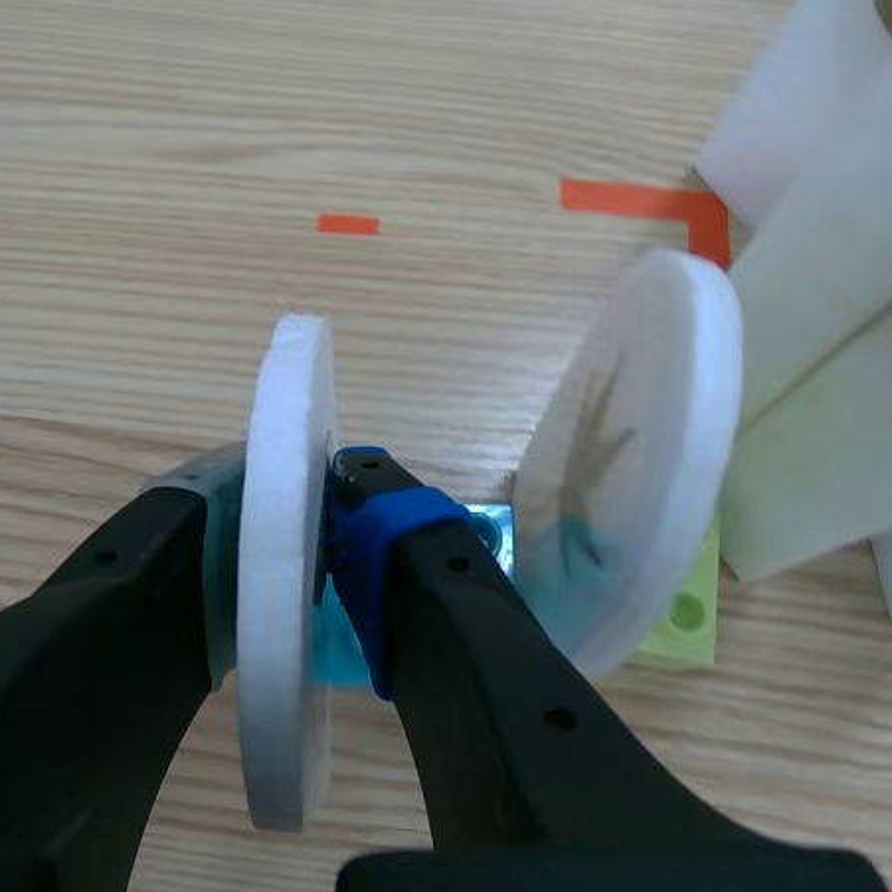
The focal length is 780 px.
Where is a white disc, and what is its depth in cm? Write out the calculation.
Location: (289, 386)
Endpoints: (278, 827), (291, 315)
Span in pixels = sqrt((291 - 278)**2 + (827 - 315)**2) = 512 px
True span ~ 6.1 cm
Distance = focal length * true span / span in pixels = 780 * 6.1 / 512 = 9.3 cm
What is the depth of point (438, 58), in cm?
22.2
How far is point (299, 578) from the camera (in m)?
0.081
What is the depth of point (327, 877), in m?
0.151
